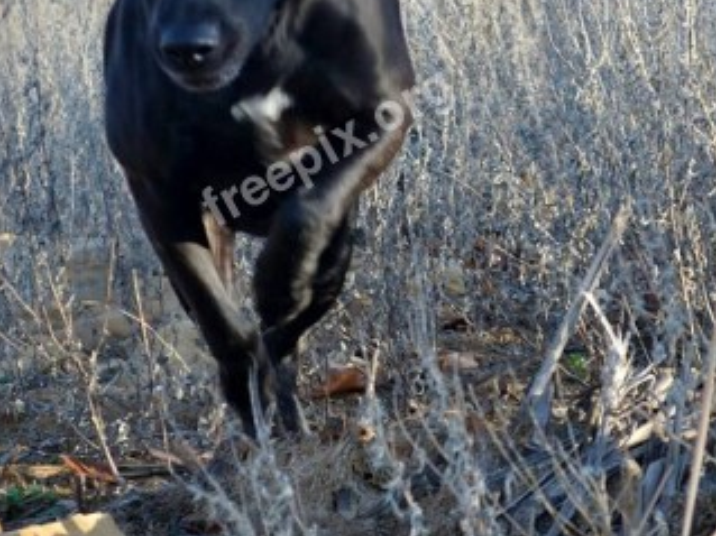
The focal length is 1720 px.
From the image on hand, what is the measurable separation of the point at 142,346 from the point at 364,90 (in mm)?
841

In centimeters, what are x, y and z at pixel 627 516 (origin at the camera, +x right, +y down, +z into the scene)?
(35, 33, 227)

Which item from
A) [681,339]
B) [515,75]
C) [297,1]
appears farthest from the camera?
[515,75]

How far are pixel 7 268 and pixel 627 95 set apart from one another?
6.11 ft

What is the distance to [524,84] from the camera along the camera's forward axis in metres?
4.37

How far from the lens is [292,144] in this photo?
12.3 feet

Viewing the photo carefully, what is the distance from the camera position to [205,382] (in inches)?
171

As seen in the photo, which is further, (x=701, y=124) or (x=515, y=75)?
(x=515, y=75)

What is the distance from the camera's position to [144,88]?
3734mm

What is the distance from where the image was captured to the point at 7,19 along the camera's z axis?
786 cm

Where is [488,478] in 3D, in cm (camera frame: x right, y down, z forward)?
(22, 35, 286)

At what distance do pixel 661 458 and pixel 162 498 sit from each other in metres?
1.24

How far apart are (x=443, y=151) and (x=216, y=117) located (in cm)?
98

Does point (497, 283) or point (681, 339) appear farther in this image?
point (497, 283)

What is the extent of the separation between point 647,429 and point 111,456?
1.56 meters

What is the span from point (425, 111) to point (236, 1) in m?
1.32

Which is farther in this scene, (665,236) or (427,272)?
(427,272)

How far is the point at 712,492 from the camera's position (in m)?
2.68

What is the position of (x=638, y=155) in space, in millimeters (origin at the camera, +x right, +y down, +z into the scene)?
(574, -230, 3514)

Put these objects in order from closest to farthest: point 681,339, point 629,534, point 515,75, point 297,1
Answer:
point 629,534 → point 681,339 → point 297,1 → point 515,75

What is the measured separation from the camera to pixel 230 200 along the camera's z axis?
3.86 meters

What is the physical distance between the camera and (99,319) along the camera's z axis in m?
5.09

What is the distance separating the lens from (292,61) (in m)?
3.75
